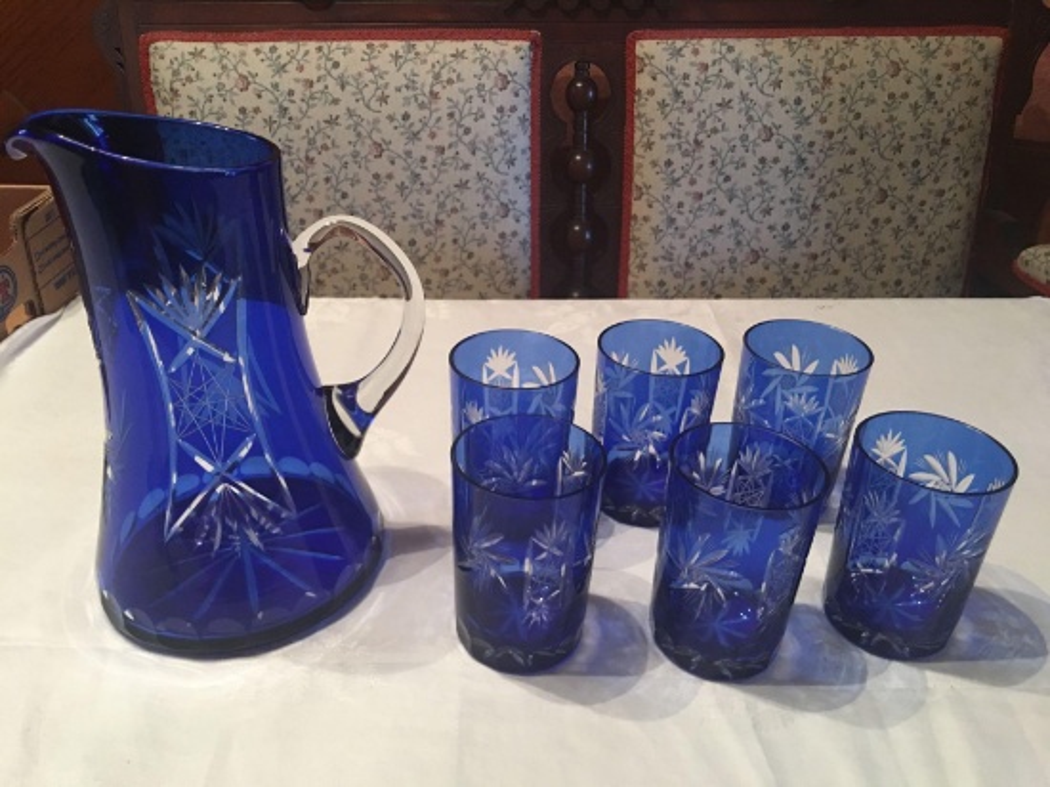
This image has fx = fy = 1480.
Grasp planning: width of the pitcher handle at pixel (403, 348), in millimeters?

57

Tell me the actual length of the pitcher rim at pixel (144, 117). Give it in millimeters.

113

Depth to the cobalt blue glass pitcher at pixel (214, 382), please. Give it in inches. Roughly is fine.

25

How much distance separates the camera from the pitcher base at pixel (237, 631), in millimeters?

663

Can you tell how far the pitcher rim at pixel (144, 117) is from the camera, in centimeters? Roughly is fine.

67

